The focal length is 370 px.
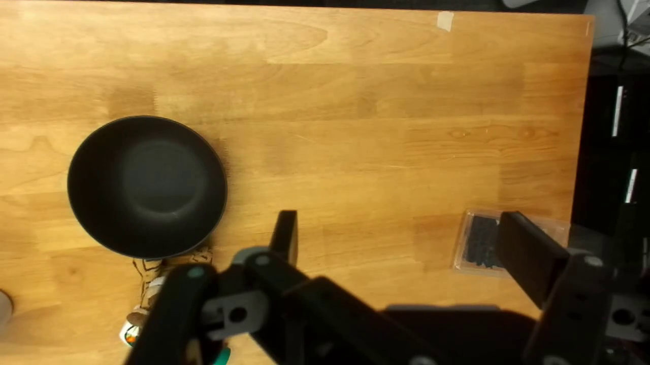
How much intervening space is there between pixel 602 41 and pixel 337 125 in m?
0.976

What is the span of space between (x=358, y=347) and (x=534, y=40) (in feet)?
2.072

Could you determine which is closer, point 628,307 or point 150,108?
point 628,307

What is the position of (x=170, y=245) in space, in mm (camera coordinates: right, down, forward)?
(-194, 76, 465)

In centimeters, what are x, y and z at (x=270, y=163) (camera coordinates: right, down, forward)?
(-7.8, -2.9, 51.8)

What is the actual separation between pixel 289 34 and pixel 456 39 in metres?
0.242

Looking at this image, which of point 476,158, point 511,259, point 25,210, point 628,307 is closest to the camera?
point 628,307

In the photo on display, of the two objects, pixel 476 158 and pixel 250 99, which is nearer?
pixel 250 99

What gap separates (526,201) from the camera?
618 millimetres

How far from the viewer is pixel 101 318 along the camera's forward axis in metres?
0.512

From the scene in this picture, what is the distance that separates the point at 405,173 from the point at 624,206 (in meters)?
0.797

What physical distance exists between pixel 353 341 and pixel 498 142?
582 mm

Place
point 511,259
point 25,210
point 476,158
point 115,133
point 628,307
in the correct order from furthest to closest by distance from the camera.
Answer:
point 476,158 > point 25,210 > point 115,133 > point 511,259 > point 628,307

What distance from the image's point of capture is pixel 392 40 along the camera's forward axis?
1.705 ft

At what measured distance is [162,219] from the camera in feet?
1.627

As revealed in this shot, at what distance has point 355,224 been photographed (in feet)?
1.847

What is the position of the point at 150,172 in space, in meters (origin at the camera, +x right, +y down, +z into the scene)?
(-0.229, -0.016, 0.485)

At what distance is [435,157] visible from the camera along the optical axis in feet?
1.865

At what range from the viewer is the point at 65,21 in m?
0.436

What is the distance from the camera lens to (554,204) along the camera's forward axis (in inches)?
24.82

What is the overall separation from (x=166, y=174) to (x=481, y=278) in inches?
20.57

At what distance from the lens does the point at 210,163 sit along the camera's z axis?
470 millimetres

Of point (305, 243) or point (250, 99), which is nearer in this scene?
point (250, 99)
